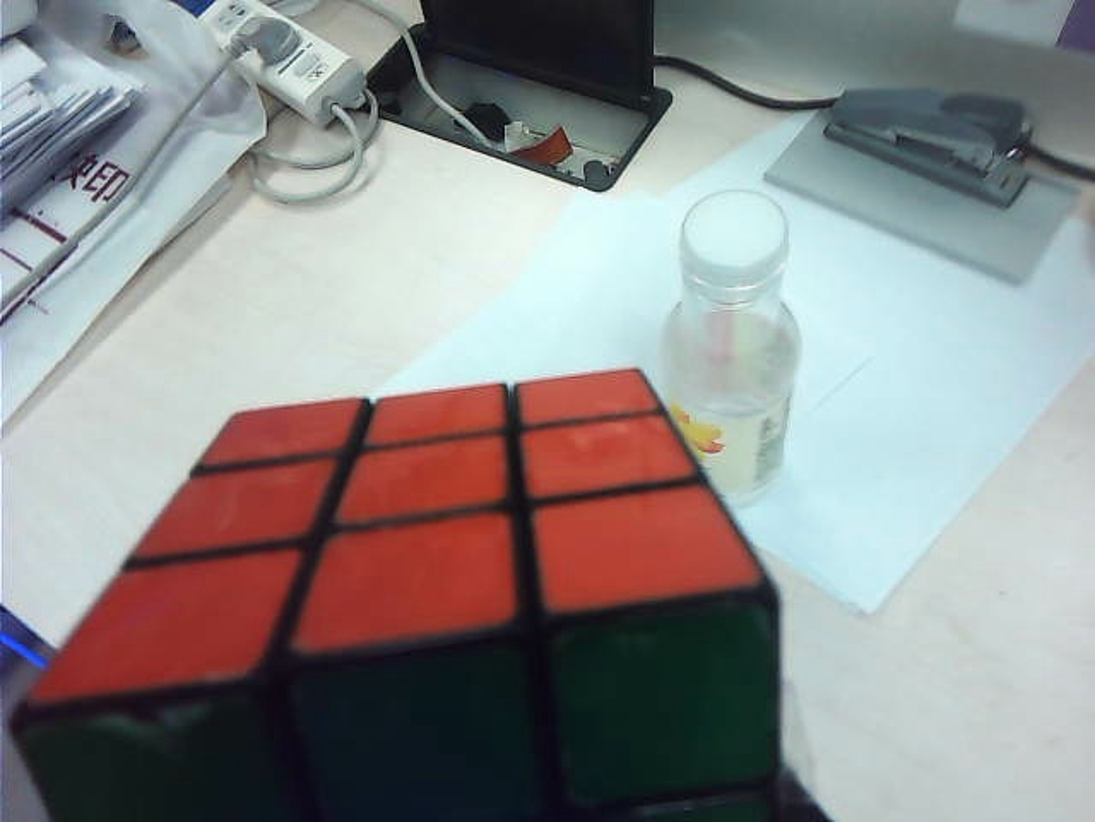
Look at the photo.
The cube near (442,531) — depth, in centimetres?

7.8 centimetres.

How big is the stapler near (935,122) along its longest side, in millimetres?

125 millimetres.

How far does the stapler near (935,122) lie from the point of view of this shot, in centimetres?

50.6 centimetres.

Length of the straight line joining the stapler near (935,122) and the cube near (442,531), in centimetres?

53.7 centimetres.

